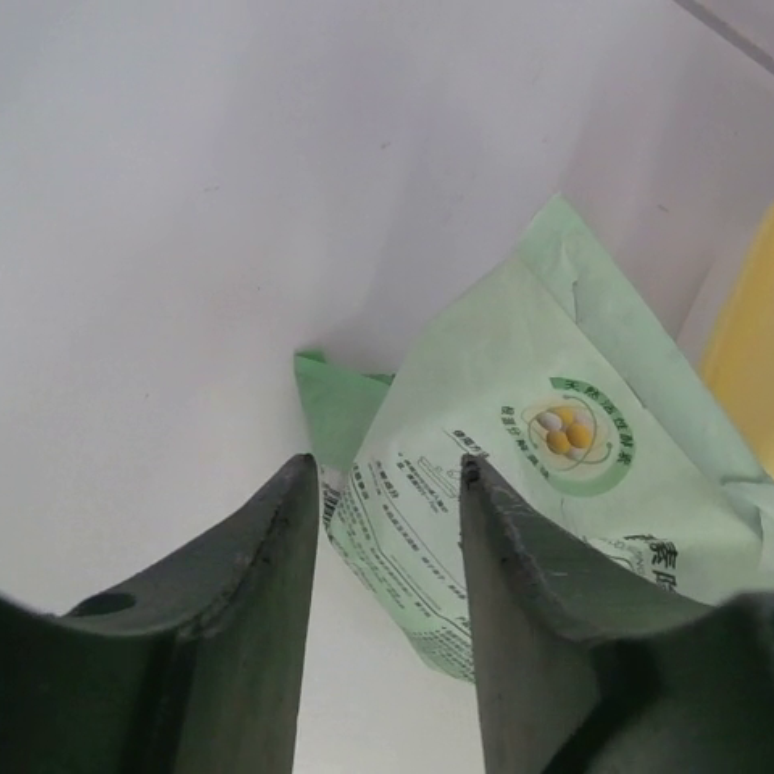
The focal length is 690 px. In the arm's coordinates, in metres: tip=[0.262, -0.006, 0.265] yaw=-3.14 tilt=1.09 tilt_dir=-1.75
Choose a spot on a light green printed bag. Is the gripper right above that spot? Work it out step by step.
Light green printed bag: pixel (545, 382)
Spot straight below the gripper: (239, 501)
Error right in the picture ≈ 0.073 m
Error up in the picture ≈ 0.034 m
Picture right, in the arm's axes = (cos(yaw), sin(yaw)) = (cos(-3.14), sin(-3.14)) = (-1.000, -0.002)
Picture up, in the arm's axes = (-sin(yaw), cos(yaw)) = (0.002, -1.000)
Move = error right × picture right + error up × picture up = 0.073 × (-1.000, -0.002) + 0.034 × (0.002, -1.000) = (-0.073, -0.034) m
New position = tip + move = (0.262, -0.006) + (-0.073, -0.034) = (0.189, -0.040) m
Length of the move = √((-0.073)² + (-0.034)²) = 0.081 m
Lined up (within 0.02 m)? 0.081 ≥ 0.02, so no
